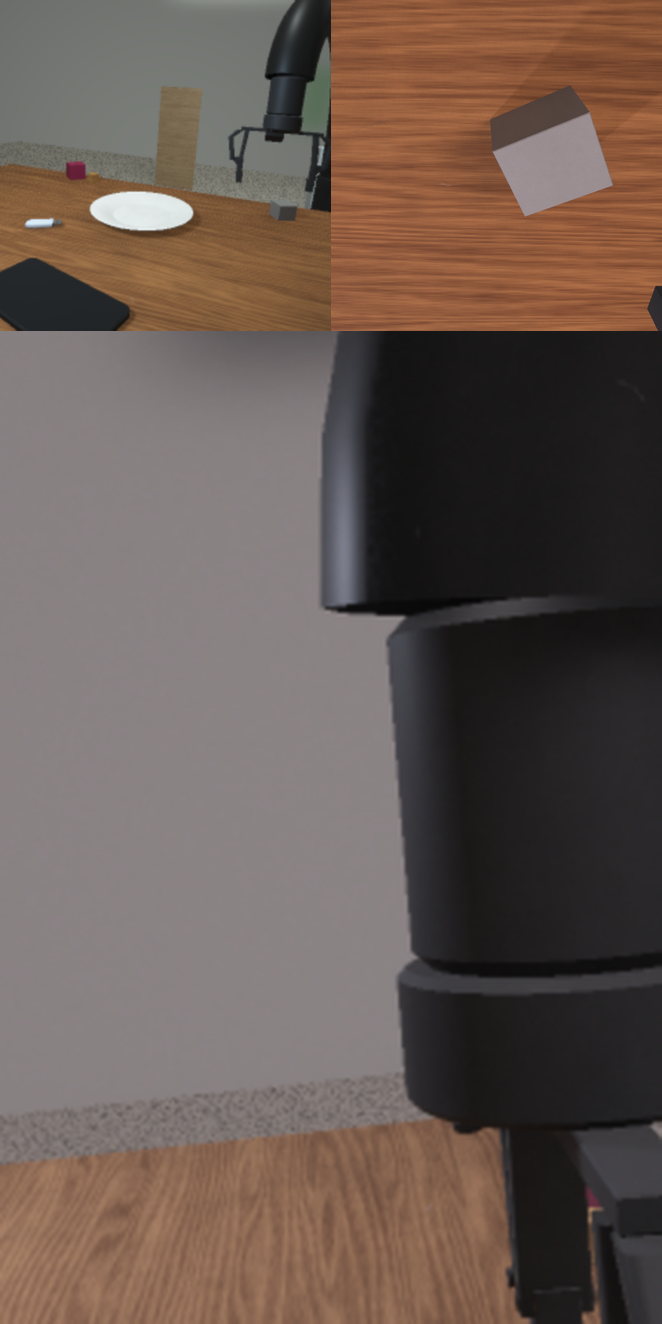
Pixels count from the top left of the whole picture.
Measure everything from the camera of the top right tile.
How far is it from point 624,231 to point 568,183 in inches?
2.76

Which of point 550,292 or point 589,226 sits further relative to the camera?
point 550,292

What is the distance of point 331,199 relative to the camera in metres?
0.17

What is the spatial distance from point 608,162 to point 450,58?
0.274 feet

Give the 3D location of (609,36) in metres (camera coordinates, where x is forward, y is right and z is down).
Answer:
(0.135, 0.042, -0.048)

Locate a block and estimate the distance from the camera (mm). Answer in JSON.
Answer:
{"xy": [550, 151], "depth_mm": 125}

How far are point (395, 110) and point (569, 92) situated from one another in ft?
0.23

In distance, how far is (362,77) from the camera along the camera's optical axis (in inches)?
5.43

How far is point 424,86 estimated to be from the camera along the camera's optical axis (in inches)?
5.55

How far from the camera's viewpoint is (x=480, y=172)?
0.16 m

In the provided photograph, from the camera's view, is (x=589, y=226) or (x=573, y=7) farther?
(x=589, y=226)

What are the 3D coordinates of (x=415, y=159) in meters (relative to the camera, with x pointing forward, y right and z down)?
(0.158, -0.036, -0.003)

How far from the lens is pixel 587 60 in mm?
139

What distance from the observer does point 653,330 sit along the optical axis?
0.23m

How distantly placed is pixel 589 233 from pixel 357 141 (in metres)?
0.12

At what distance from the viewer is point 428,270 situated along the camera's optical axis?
0.19m

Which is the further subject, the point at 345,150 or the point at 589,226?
the point at 589,226

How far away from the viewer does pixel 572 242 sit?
18.7 cm
